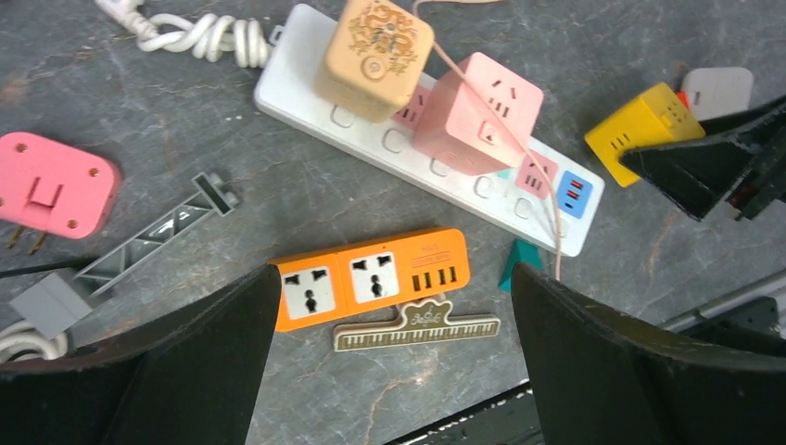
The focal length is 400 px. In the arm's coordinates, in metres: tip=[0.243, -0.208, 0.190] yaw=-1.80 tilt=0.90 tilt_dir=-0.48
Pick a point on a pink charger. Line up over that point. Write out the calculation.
Pink charger: at (58, 181)
Going straight down, the gripper lands at: (331, 245)
Gap right in the image ≈ -0.173 m
Gap up in the image ≈ 0.046 m
Image right, in the arm's axes = (cos(yaw), sin(yaw)) = (cos(-1.80), sin(-1.80)) = (-0.227, -0.974)
Image up, in the arm's axes = (-sin(yaw), cos(yaw)) = (0.974, -0.227)
Move = gap right × image right + gap up × image up = -0.173 × (-0.227, -0.974) + 0.046 × (0.974, -0.227) = (0.084, 0.158) m
Target = tip + move = (0.243, -0.208) + (0.084, 0.158) = (0.327, -0.050) m
Distance to move = √(0.084² + 0.158²) = 0.179 m
Lined up before moving (within 0.02 m)? 0.179 ≥ 0.02, so no
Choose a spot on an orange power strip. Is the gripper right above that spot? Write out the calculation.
Orange power strip: at (348, 280)
Going straight down, the gripper lands at: (331, 245)
Gap right in the image ≈ 0.009 m
Gap up in the image ≈ -0.026 m
Image right, in the arm's axes = (cos(yaw), sin(yaw)) = (cos(-1.80), sin(-1.80)) = (-0.227, -0.974)
Image up, in the arm's axes = (-sin(yaw), cos(yaw)) = (0.974, -0.227)
Move = gap right × image right + gap up × image up = 0.009 × (-0.227, -0.974) + (-0.026) × (0.974, -0.227) = (-0.027, -0.003) m
Target = tip + move = (0.243, -0.208) + (-0.027, -0.003) = (0.216, -0.211) m
Distance to move = √((-0.027)² + (-0.003)²) = 0.027 m
Lined up (within 0.02 m)? 0.027 ≥ 0.02, so no
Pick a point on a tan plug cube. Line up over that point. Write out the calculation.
Tan plug cube: at (380, 45)
Going straight down, the gripper lands at: (331, 245)
Gap right in the image ≈ 0.018 m
Gap up in the image ≈ 0.121 m
Image right, in the arm's axes = (cos(yaw), sin(yaw)) = (cos(-1.80), sin(-1.80)) = (-0.227, -0.974)
Image up, in the arm's axes = (-sin(yaw), cos(yaw)) = (0.974, -0.227)
Move = gap right × image right + gap up × image up = 0.018 × (-0.227, -0.974) + 0.121 × (0.974, -0.227) = (0.114, -0.045) m
Target = tip + move = (0.243, -0.208) + (0.114, -0.045) = (0.357, -0.253) m
Distance to move = √(0.114² + (-0.045)²) = 0.123 m
Lined up before moving (within 0.02 m)? 0.123 ≥ 0.02, so no
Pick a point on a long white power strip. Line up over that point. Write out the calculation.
Long white power strip: at (489, 195)
Going straight down, the gripper lands at: (331, 245)
Gap right in the image ≈ 0.126 m
Gap up in the image ≈ 0.039 m
Image right, in the arm's axes = (cos(yaw), sin(yaw)) = (cos(-1.80), sin(-1.80)) = (-0.227, -0.974)
Image up, in the arm's axes = (-sin(yaw), cos(yaw)) = (0.974, -0.227)
Move = gap right × image right + gap up × image up = 0.126 × (-0.227, -0.974) + 0.039 × (0.974, -0.227) = (0.009, -0.132) m
Target = tip + move = (0.243, -0.208) + (0.009, -0.132) = (0.252, -0.340) m
Distance to move = √(0.009² + (-0.132)²) = 0.132 m
Lined up before moving (within 0.02 m)? 0.132 ≥ 0.02, so no
